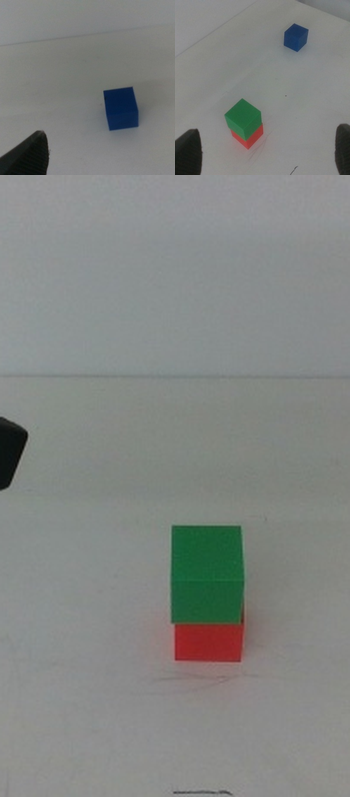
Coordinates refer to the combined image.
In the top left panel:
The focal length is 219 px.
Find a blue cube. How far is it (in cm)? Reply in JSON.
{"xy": [120, 108], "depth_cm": 34.1}
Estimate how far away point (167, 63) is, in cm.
46.1
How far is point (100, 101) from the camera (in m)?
0.42
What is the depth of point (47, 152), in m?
0.12
